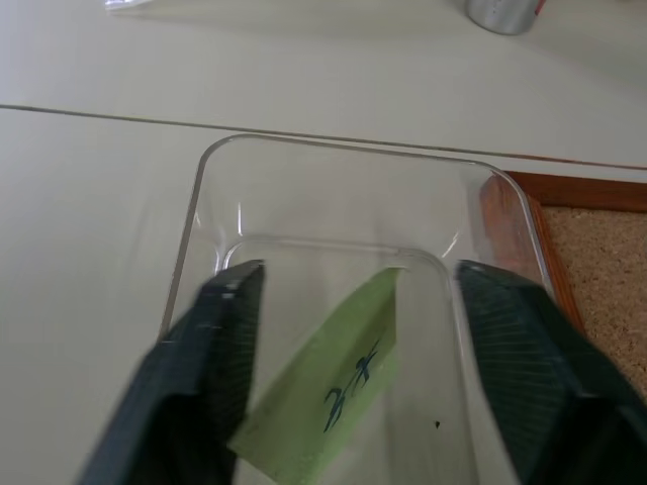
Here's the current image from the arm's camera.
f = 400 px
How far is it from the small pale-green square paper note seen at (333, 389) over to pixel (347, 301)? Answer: 2.7 cm.
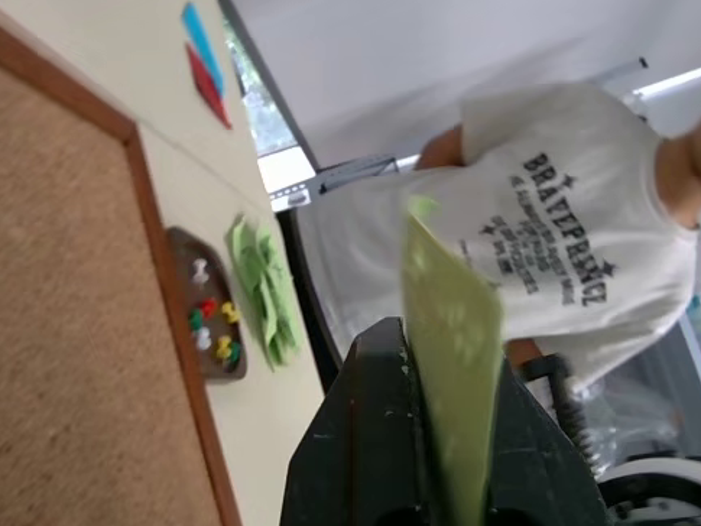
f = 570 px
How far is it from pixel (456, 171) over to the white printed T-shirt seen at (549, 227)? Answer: 17.0 cm.
